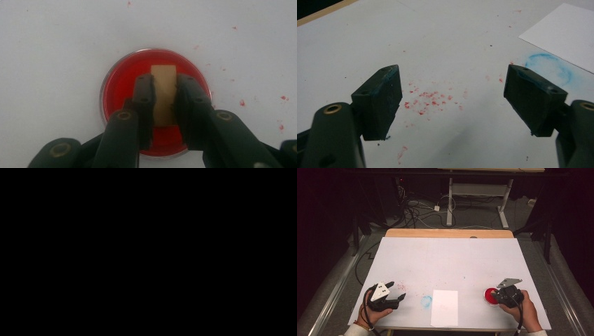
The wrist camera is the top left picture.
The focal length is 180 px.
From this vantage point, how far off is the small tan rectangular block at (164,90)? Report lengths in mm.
103 mm
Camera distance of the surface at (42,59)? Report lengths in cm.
13.8 cm
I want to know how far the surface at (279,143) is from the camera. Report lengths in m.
0.140 m
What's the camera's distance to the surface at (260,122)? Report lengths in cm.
14.3 cm
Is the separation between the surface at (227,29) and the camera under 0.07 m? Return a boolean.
False
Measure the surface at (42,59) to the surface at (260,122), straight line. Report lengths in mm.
182 mm
